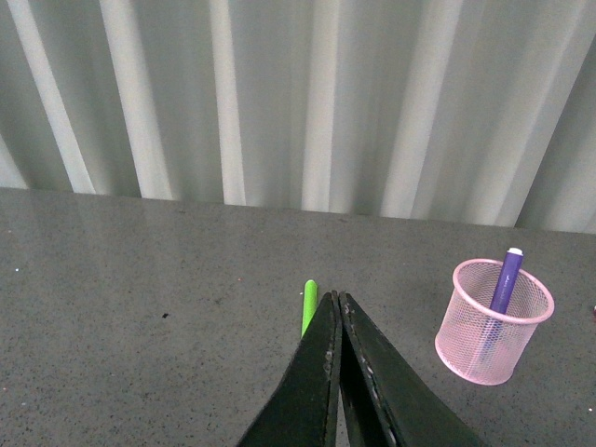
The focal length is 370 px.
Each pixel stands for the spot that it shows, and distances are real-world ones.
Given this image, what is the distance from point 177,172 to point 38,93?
10.13 inches

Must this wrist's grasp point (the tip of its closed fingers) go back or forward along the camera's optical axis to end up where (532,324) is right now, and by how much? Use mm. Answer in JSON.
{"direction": "forward", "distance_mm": 225}

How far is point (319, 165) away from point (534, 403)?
0.431m

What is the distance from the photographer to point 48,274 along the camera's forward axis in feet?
1.633

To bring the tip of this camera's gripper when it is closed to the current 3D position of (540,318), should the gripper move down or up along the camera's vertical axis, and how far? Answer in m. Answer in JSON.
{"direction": "down", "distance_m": 0.058}

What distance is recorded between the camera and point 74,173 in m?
0.682

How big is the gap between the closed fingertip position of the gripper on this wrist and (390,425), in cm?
4.5

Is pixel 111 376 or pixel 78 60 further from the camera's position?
pixel 78 60

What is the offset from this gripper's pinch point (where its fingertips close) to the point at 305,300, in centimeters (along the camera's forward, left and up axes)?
(35.8, -0.1, -6.7)

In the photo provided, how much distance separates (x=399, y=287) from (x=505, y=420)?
7.73 inches

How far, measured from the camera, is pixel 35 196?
0.691m

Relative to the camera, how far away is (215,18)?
51.5cm

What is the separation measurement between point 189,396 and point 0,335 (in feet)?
0.768

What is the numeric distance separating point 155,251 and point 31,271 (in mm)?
161

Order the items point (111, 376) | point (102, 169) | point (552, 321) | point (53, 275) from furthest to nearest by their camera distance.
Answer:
point (102, 169), point (53, 275), point (552, 321), point (111, 376)

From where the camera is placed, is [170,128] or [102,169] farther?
[102,169]

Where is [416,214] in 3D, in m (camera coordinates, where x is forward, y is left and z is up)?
(0.670, -0.214, 0.026)

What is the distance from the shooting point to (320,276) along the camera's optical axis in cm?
51.9

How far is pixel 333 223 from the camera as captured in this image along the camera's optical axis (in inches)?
25.55

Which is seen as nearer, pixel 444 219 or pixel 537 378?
pixel 537 378

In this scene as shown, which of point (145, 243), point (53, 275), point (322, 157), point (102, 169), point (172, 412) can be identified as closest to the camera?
point (172, 412)

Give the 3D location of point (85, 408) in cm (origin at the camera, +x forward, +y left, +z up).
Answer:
(33.6, 19.4, -16.4)

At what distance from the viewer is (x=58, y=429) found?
318 millimetres

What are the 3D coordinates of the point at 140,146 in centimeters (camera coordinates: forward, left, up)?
(63.5, 27.1, 14.1)

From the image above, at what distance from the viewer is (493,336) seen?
1.128 ft

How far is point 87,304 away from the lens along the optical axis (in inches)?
17.78

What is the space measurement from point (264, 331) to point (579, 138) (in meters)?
0.588
